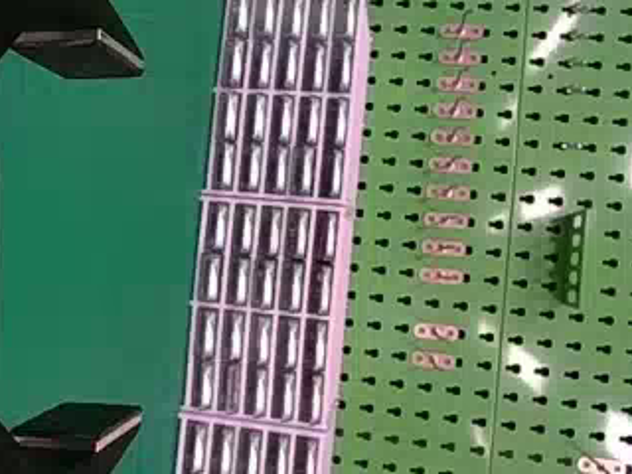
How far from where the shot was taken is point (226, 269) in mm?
648

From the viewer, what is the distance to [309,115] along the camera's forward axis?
650 millimetres

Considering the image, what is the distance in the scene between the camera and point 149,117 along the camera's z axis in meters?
0.518

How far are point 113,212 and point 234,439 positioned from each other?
37.2 centimetres

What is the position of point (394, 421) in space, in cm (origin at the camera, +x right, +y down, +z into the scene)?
(13.9, 32.7, 73.9)

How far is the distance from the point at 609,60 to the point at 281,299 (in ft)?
2.292

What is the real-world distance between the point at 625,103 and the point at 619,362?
0.448 metres

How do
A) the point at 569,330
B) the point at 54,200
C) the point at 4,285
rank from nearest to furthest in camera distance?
the point at 4,285 → the point at 54,200 → the point at 569,330

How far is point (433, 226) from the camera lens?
747 mm

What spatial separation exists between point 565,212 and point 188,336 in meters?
0.655

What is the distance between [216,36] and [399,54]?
332 millimetres

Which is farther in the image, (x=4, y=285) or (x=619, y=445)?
(x=619, y=445)

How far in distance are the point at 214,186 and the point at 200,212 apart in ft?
0.145

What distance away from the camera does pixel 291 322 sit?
0.630 meters

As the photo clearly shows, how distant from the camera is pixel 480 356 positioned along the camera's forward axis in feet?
2.358

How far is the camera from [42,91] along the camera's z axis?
0.372 m

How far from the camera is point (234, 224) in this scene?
652 millimetres

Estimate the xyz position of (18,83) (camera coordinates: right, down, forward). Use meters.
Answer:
(-0.229, -0.119, 0.350)

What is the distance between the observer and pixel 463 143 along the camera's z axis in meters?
0.745

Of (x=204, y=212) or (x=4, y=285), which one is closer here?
(x=4, y=285)

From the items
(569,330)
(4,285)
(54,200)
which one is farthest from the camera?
(569,330)

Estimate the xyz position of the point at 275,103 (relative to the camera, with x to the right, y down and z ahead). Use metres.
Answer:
(-0.060, -0.203, 0.657)

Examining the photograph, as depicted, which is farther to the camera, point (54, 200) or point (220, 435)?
point (220, 435)
